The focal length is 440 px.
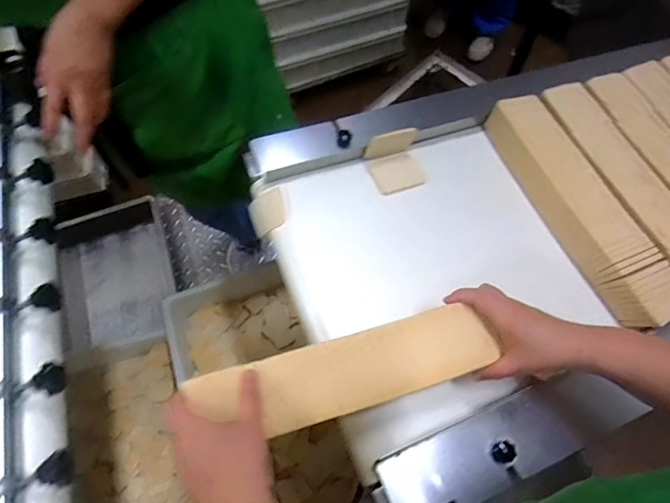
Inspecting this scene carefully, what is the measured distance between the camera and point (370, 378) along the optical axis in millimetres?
467

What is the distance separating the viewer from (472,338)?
48.0 cm

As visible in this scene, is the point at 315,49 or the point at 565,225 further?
the point at 315,49

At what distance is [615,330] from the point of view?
1.462 ft

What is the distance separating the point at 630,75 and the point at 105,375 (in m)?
1.43

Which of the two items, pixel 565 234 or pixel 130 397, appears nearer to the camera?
pixel 565 234

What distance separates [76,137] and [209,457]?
42.7 centimetres

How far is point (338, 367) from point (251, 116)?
467mm

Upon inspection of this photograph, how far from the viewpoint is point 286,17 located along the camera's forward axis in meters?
1.52

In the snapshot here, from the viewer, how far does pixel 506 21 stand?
157.3 cm

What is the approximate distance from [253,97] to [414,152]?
0.28 m

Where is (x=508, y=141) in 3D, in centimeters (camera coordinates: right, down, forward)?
(26.5, -16.8, 66.9)

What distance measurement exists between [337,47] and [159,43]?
3.987 feet

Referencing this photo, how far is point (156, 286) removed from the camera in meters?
1.44

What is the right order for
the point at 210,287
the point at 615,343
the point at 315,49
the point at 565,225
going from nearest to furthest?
the point at 615,343 → the point at 565,225 → the point at 210,287 → the point at 315,49

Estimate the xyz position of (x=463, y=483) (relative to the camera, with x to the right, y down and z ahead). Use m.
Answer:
(0.144, 0.260, 0.492)

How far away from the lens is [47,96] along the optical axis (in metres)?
0.53

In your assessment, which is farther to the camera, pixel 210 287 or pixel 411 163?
pixel 210 287

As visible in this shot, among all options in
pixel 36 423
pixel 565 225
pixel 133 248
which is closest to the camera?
pixel 36 423

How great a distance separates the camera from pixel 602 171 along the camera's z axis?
627 millimetres

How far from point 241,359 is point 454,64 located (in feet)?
4.21

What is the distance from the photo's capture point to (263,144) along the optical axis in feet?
2.13

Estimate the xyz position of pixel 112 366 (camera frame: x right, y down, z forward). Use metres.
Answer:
(-0.653, 0.339, 1.290)
